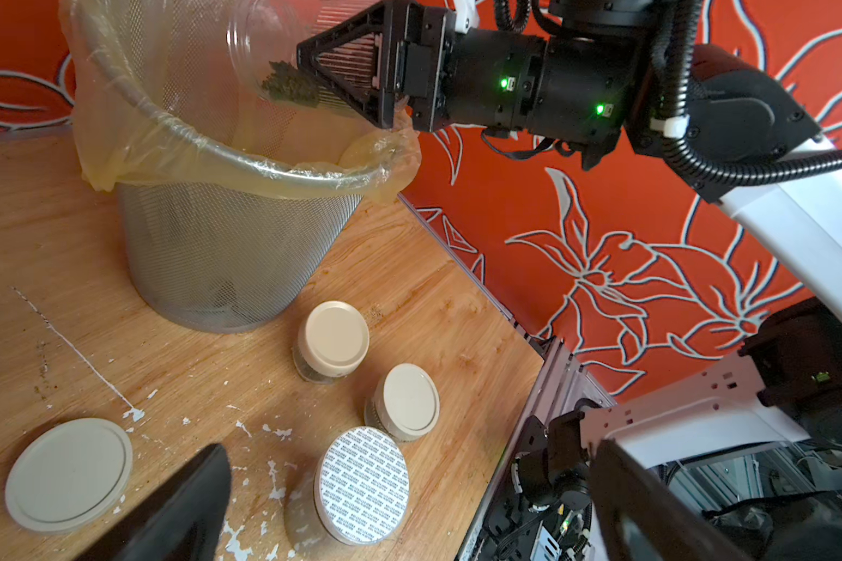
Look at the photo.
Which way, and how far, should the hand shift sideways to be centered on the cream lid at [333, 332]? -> 8.6 cm left
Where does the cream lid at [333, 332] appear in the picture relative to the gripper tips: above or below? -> above
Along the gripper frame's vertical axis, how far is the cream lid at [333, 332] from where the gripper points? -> 18.6 cm down
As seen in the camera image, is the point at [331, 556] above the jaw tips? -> no
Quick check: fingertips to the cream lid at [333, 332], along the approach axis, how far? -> 28.4 cm
